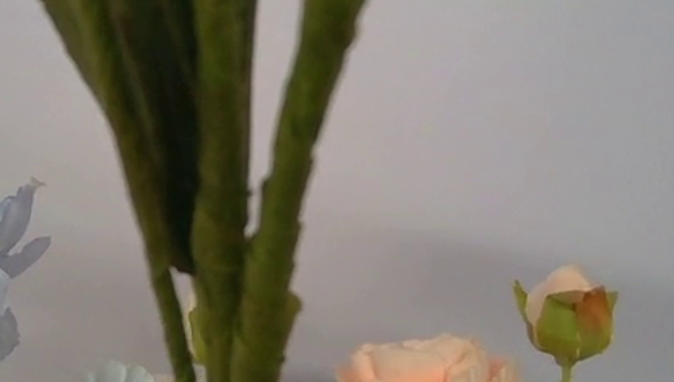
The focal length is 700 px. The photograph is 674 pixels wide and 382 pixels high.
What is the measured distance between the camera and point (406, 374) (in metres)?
0.240

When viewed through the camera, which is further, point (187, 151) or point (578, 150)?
point (578, 150)

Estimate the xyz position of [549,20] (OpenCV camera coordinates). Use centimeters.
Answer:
(11.6, -9.6, 41.9)

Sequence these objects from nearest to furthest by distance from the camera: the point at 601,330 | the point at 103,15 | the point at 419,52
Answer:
1. the point at 103,15
2. the point at 601,330
3. the point at 419,52

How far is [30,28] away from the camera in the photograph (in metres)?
0.430

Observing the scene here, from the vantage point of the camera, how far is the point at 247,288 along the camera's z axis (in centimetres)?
6.6

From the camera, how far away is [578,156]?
16.91 inches

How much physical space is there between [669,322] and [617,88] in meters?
0.139

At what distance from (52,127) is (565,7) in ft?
1.048

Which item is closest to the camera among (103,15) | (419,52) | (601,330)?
(103,15)

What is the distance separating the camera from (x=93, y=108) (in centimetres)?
43.6

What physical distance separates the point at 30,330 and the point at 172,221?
0.442 m

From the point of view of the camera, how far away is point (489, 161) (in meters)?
0.432

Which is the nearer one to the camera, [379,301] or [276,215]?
[276,215]

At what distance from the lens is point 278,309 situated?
0.066 metres

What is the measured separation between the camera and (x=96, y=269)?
1.474ft

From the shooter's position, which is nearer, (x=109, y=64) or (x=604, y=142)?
(x=109, y=64)

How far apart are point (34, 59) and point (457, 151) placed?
27.4 cm

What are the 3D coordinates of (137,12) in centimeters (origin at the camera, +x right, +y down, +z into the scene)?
(-1.9, -1.7, 6.4)

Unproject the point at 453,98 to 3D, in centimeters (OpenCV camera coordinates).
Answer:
(6.6, -5.4, 42.7)

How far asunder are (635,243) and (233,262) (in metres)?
0.409

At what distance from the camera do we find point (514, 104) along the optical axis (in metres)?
0.426

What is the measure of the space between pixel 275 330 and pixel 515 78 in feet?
1.250
